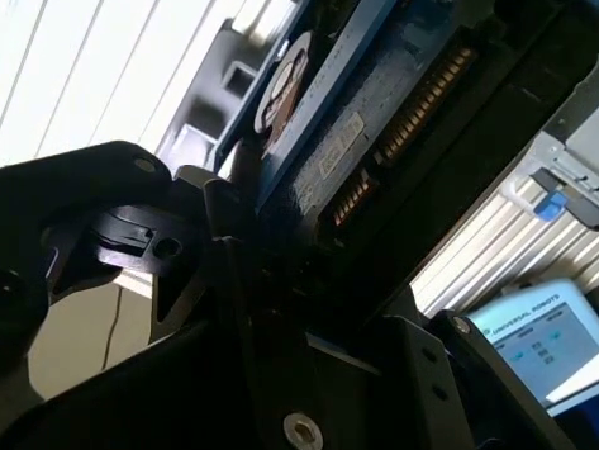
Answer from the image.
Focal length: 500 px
distance camera the spot at pixel 175,88
A. 6 inches B. 18 inches C. 30 inches D. 10 inches
B. 18 inches
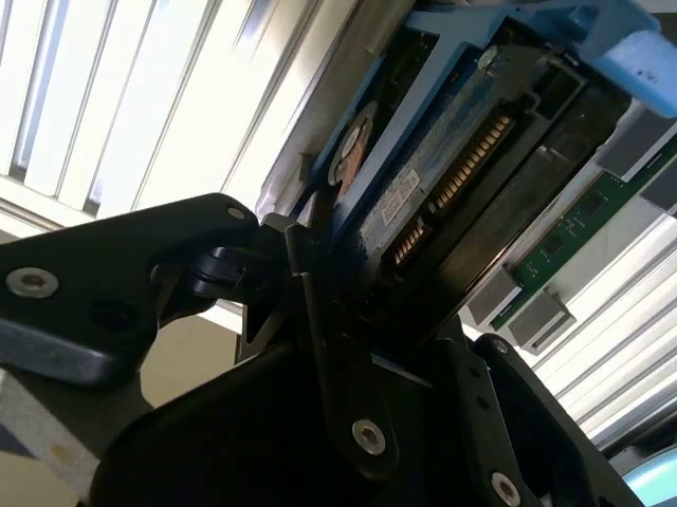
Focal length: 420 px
distance camera the spot at pixel 567,273
A. 10 inches B. 17 inches
A. 10 inches
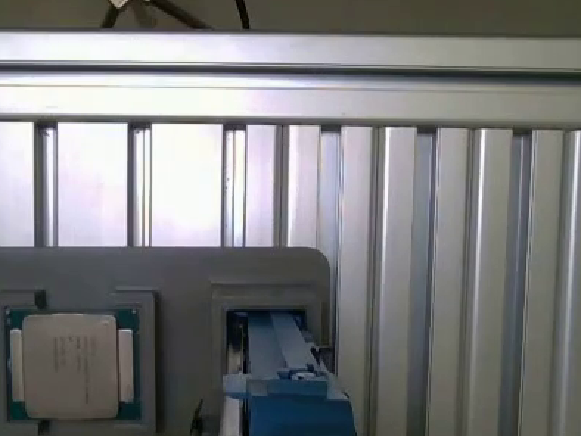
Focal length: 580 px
distance camera the spot at pixel 525,30
A. 142 inches B. 24 inches C. 78 inches D. 43 inches
D. 43 inches
